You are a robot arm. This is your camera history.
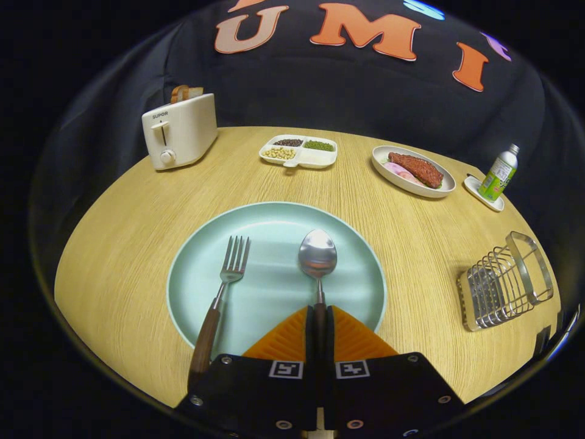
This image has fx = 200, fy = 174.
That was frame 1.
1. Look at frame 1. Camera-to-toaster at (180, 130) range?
Roughly 298 mm.
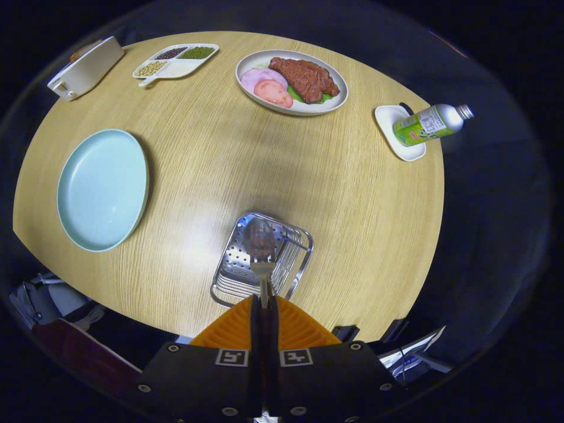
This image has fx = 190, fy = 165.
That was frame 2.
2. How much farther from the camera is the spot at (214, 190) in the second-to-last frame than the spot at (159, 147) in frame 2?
70 mm.
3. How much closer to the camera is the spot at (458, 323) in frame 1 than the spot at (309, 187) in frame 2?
155 mm.
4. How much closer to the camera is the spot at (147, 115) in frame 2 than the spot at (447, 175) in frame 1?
124 mm.
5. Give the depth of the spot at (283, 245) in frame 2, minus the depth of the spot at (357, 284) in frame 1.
96 mm.
